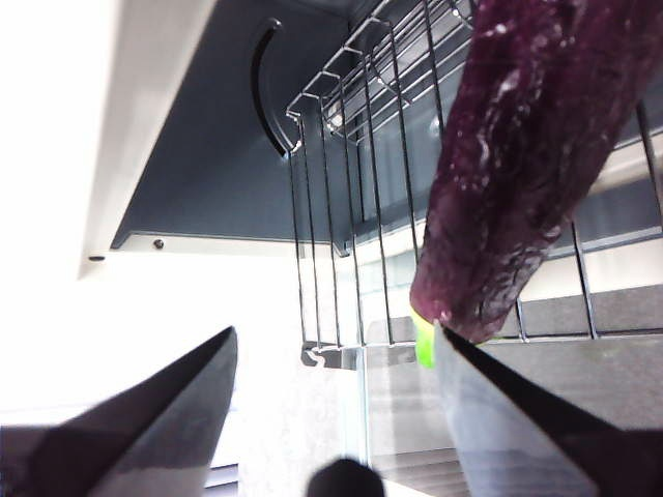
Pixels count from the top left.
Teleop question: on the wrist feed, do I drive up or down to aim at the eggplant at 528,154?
Up.
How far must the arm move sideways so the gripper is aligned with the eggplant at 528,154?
2in right.
